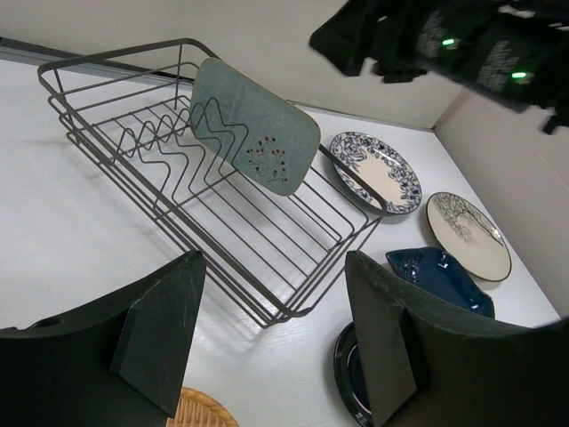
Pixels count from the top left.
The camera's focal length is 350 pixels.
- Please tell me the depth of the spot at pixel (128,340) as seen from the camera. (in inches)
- 3.1 in
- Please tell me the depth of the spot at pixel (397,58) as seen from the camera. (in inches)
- 11.0 in
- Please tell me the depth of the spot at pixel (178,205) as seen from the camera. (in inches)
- 18.6 in
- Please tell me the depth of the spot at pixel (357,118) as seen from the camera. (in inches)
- 33.2 in
